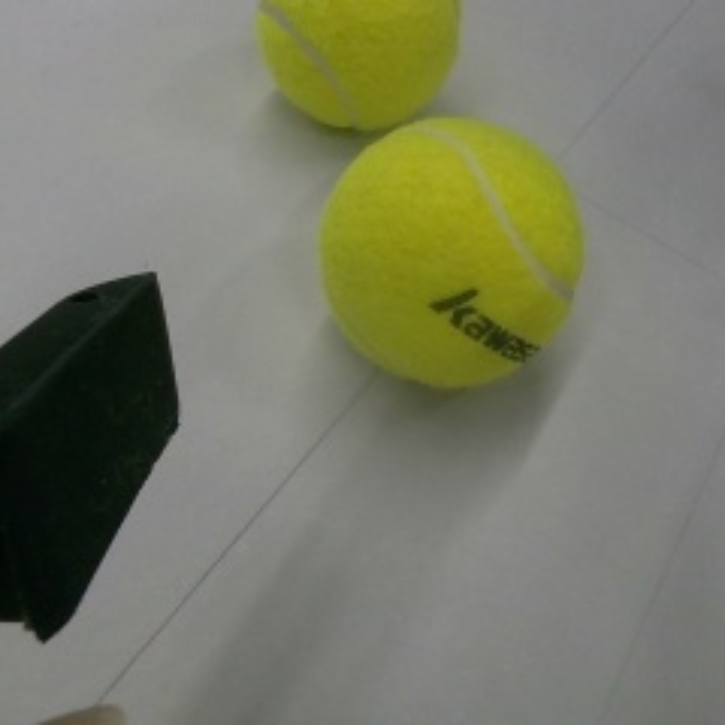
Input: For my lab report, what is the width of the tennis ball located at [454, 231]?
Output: 6.0 cm.
